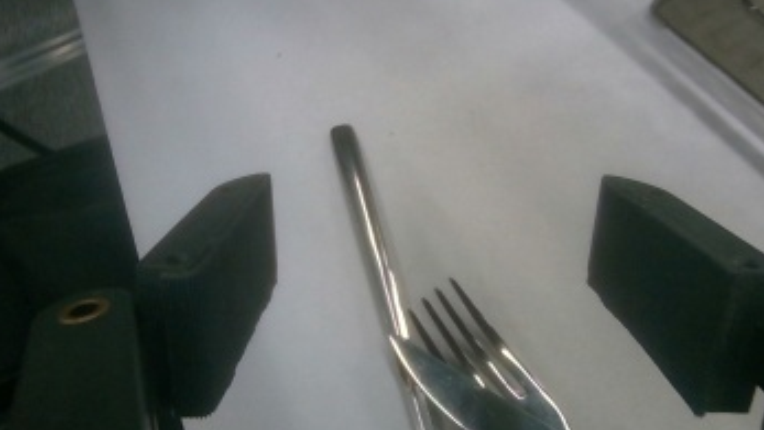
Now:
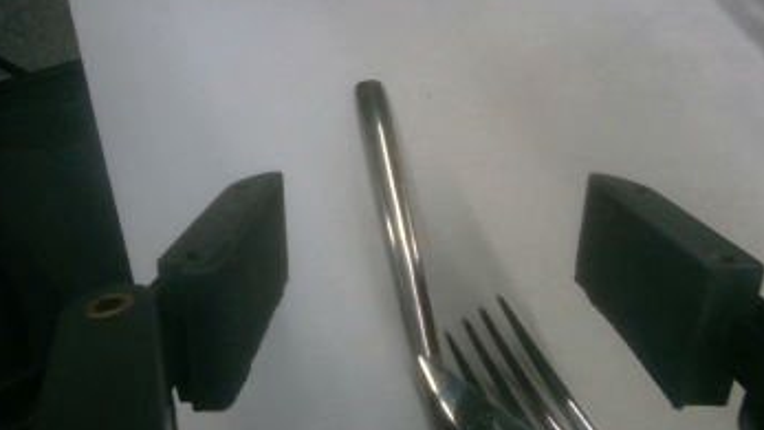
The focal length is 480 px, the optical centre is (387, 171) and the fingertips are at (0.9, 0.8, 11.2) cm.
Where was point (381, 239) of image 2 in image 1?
[356, 248]
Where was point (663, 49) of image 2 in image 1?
[578, 84]
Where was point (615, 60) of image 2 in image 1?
[540, 95]
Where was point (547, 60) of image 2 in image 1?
[485, 99]
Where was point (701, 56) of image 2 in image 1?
[608, 87]
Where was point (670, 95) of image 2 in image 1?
[586, 119]
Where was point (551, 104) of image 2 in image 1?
[492, 133]
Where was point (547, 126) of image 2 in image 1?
[489, 150]
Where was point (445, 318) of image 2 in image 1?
[410, 300]
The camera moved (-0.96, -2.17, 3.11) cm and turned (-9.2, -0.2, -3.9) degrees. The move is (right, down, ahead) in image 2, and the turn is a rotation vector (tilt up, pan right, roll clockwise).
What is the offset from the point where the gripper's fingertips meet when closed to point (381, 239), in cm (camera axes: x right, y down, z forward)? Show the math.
Match in image 1: (356, 248)
Lens distortion: small
With the camera's turn undone = (356, 248) rotated by (9.2, 0.2, 3.9) degrees = (356, 168)
Disparity in y = 168 - 239 = -71 px
Pixels from centre = 168 - 171 = -3 px
Depth = (focal length * move down - pixels from centre * move ahead) / disparity = (480 * (-2.17) - (-3) * 3.11) / (-71) = (-1041.6 - (-9.33)) / (-71) = -1032.27 / (-71) = 14.5 cm
Right of the camera = (x - centre x) * depth / focal length = (381 - 387) * 14.5 / 480 = -0.2 cm
Down from the camera = (y - centre y) * depth / focal length = (239 - 171) * 14.5 / 480 = 2.1 cm
From the fingertips = (right, down, depth) - fingertips = (-0.2, 2.1, 14.5) - (0.9, 0.8, 11.2) = (-1.1, 1.3, 3.3) cm
Between the fingers? no
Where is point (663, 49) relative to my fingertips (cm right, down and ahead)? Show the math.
Match in image 1: (578, 84)
Lens distortion: small
With the camera's turn undone = (578, 84) rotated by (9.2, 0.2, 3.9) degrees = (596, 15)
Disparity in x = 596 - 663 = -67 px
Pixels from centre = 596 - 387 = 209 px
Depth = (focal length * move right - pixels from centre * move ahead) / disparity = (480 * (-0.96) - 209 * 3.11) / (-67) = (-460.8 - 649.99) / (-67) = -1110.79 / (-67) = 16.6 cm
Right of the camera = (x - centre x) * depth / focal length = (663 - 387) * 16.6 / 480 = 9.5 cm
Down from the camera = (y - centre y) * depth / focal length = (49 - 171) * 16.6 / 480 = -4.2 cm
From the fingertips = (right, down, depth) - fingertips = (9.5, -4.2, 16.6) - (0.9, 0.8, 11.2) = (8.6, -5.0, 5.4) cm
Between the fingers? no
